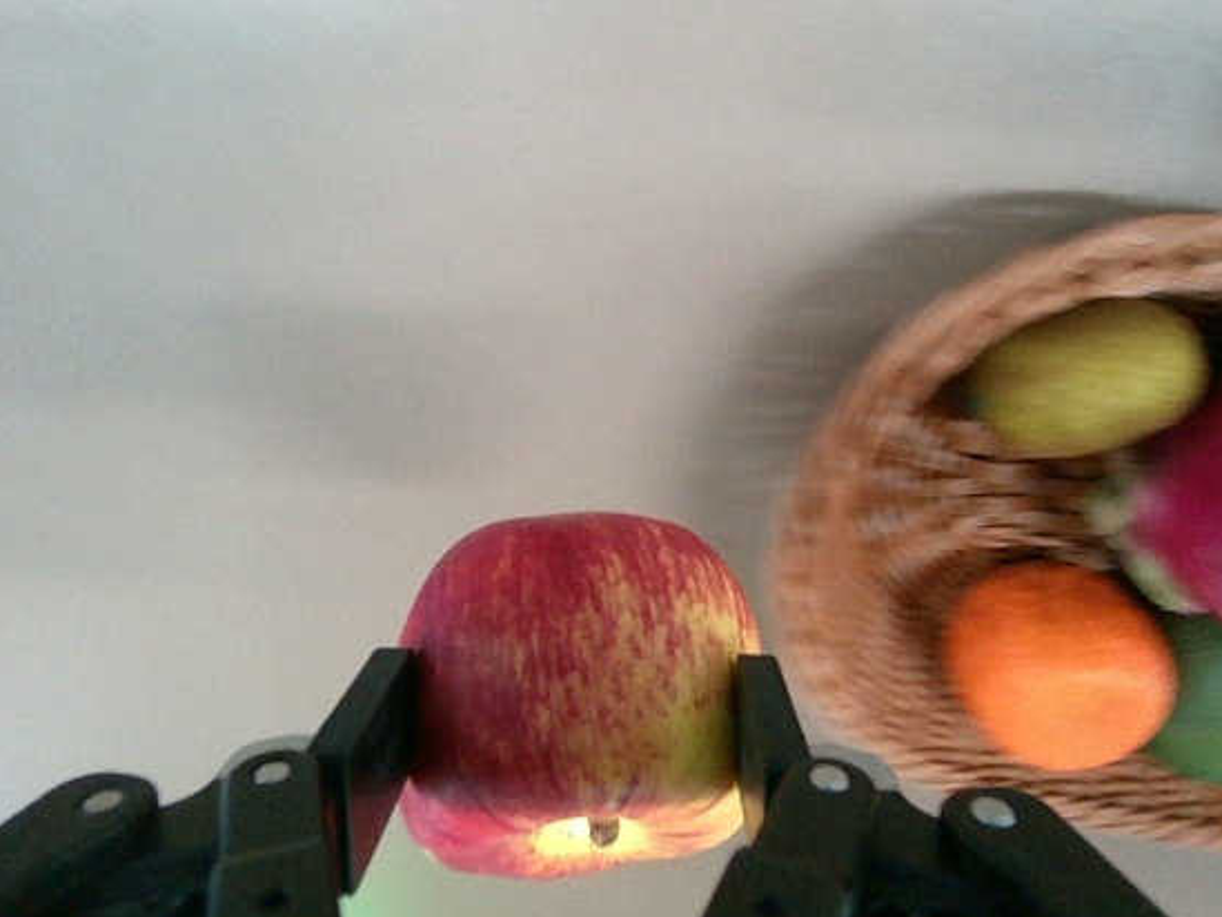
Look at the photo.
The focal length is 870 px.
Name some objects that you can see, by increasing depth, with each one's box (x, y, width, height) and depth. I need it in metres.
- yellow-green fruit: [968, 298, 241, 158]; 0.257 m
- orange fruit: [944, 561, 236, 209]; 0.299 m

